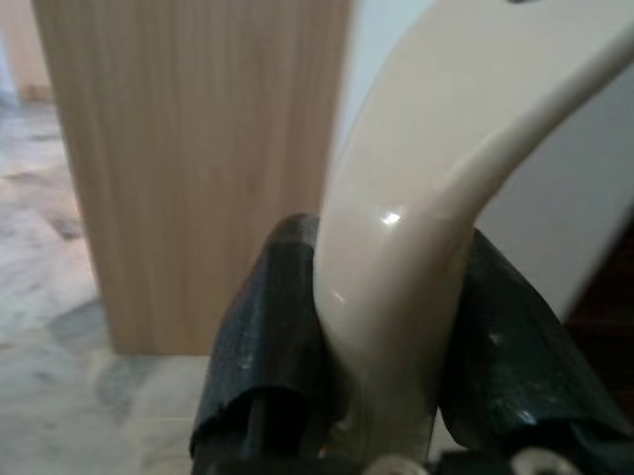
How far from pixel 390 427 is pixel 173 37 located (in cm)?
59.8

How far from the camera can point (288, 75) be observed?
576 mm

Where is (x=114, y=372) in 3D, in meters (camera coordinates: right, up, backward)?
(-0.469, -0.325, -0.928)

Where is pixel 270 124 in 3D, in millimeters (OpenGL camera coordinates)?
(-72, 168, -625)

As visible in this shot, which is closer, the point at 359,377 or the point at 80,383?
the point at 359,377

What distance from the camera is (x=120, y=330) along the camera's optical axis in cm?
90.6

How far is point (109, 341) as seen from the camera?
3.288 feet

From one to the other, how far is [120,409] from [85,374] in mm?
135

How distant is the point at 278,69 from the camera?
571 mm

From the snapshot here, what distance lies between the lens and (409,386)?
0.061 meters

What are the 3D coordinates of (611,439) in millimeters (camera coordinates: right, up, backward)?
(45, -32, -62)

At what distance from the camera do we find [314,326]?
0.060 metres

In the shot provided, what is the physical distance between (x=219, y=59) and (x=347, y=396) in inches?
22.98

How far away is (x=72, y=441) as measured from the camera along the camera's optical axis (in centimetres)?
80.2

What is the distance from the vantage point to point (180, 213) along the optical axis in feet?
2.501

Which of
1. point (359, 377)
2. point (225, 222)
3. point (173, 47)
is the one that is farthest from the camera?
point (225, 222)

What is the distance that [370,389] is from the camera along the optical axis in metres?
0.059

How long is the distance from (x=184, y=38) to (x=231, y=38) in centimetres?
6.3

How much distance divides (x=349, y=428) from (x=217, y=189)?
0.703 meters

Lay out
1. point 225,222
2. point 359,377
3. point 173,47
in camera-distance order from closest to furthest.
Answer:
point 359,377 → point 173,47 → point 225,222

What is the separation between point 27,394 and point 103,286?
0.986 feet

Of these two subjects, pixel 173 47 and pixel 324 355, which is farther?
pixel 173 47
